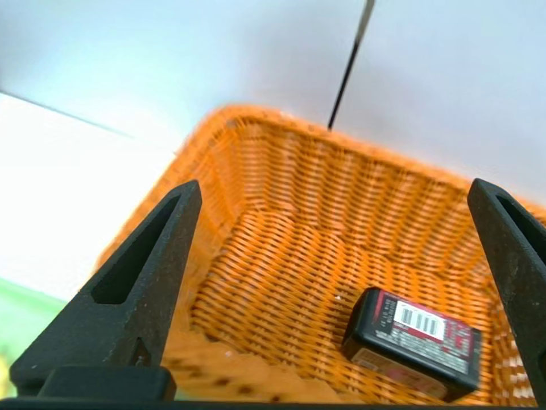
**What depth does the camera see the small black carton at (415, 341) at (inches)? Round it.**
9 in

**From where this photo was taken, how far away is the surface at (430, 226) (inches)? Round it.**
11 in

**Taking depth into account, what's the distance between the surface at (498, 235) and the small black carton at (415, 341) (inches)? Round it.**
6 in

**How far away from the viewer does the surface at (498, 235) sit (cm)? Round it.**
10 cm

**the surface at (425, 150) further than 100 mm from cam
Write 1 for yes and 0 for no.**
1

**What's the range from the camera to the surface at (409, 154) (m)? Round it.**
0.28 m

